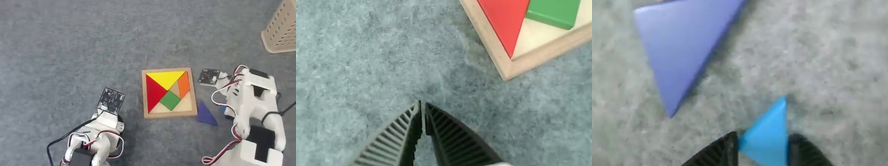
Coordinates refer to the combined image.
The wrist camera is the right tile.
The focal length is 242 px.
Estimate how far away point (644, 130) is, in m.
0.125
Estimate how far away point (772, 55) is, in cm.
10.4
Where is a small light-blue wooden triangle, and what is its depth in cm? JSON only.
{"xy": [769, 134], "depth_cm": 11.0}
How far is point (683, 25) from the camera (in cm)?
9.4
